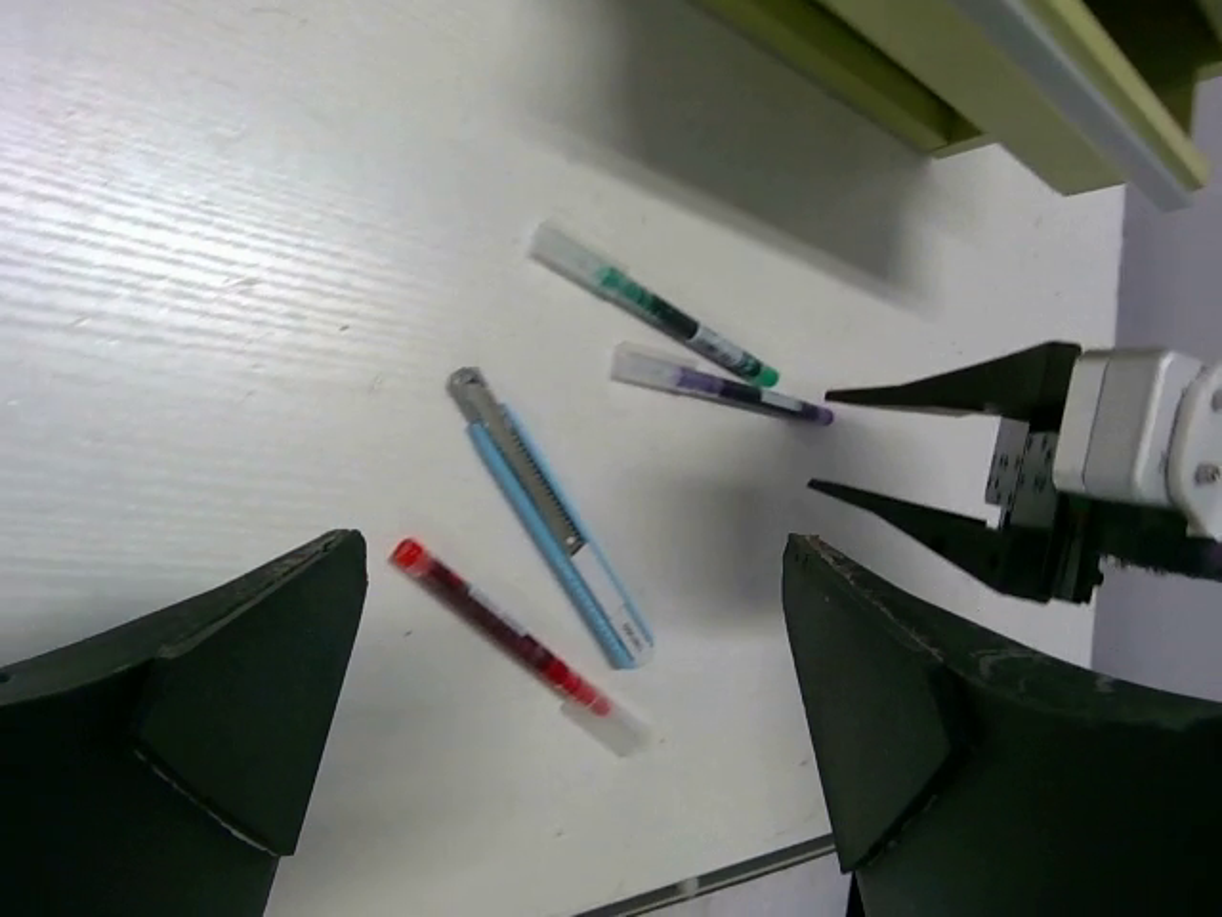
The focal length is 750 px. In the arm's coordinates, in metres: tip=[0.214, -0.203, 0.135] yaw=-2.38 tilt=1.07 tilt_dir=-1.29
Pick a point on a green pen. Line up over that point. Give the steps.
Green pen: at (554, 247)
Going straight down, the gripper lands at: (337, 517)
Offset right in the picture ≈ 0.080 m
Offset up in the picture ≈ 0.101 m
Picture right, in the arm's axes = (cos(yaw), sin(yaw)) = (cos(-2.38), sin(-2.38)) = (-0.724, -0.690)
Picture up, in the arm's axes = (-sin(yaw), cos(yaw)) = (0.690, -0.724)
Move = offset right × picture right + offset up × picture up = 0.080 × (-0.724, -0.690) + 0.101 × (0.690, -0.724) = (0.012, -0.128) m
New position = tip + move = (0.214, -0.203) + (0.012, -0.128) = (0.226, -0.331) m
Length of the move = √(0.012² + (-0.128)²) = 0.129 m
Lined up before moving (within 0.02 m)? 0.129 ≥ 0.02, so no
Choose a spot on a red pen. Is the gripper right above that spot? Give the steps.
Red pen: at (621, 730)
Going straight down, the gripper lands at: (337, 517)
Offset right in the picture ≈ 0.123 m
Offset up in the picture ≈ -0.095 m
Picture right, in the arm's axes = (cos(yaw), sin(yaw)) = (cos(-2.38), sin(-2.38)) = (-0.724, -0.690)
Picture up, in the arm's axes = (-sin(yaw), cos(yaw)) = (0.690, -0.724)
Move = offset right × picture right + offset up × picture up = 0.123 × (-0.724, -0.690) + (-0.095) × (0.690, -0.724) = (-0.155, -0.016) m
New position = tip + move = (0.214, -0.203) + (-0.155, -0.016) = (0.059, -0.219) m
Length of the move = √((-0.155)² + (-0.016)²) = 0.156 m
Lined up (within 0.02 m)? 0.156 ≥ 0.02, so no
